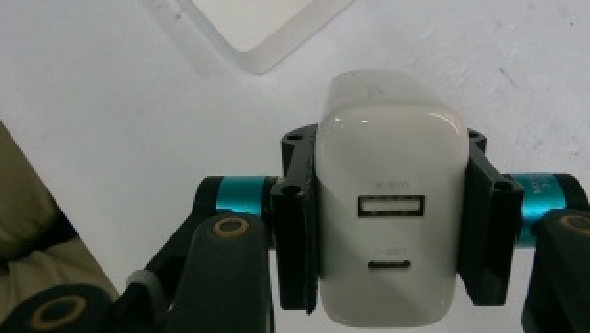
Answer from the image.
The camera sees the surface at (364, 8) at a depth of 23.5 centimetres.
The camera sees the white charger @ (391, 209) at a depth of 9.1 centimetres.
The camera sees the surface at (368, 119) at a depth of 8.6 centimetres.
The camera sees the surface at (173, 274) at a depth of 7.8 centimetres.
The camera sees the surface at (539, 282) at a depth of 7.1 centimetres.
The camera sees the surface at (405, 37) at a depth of 22.8 centimetres.
